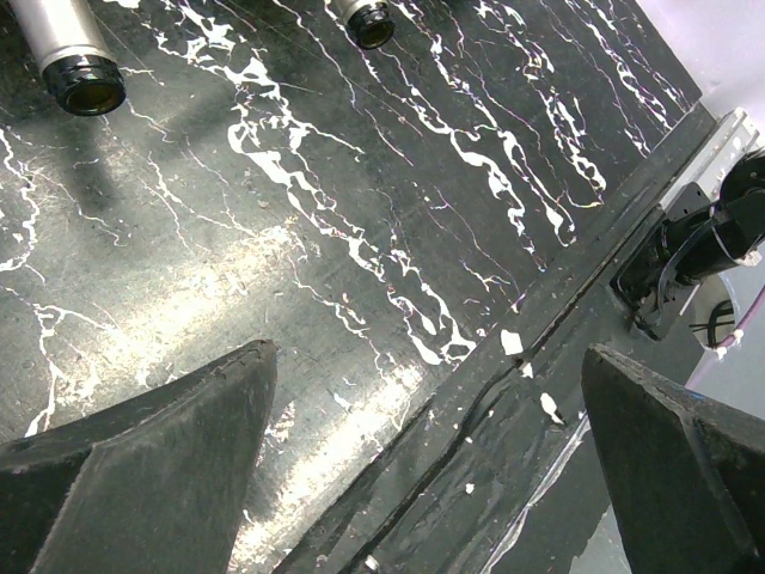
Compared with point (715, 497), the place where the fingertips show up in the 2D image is higher.
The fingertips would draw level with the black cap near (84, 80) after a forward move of 0.118 m.
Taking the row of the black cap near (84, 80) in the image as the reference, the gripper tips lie below it.
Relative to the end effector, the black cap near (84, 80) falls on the left.
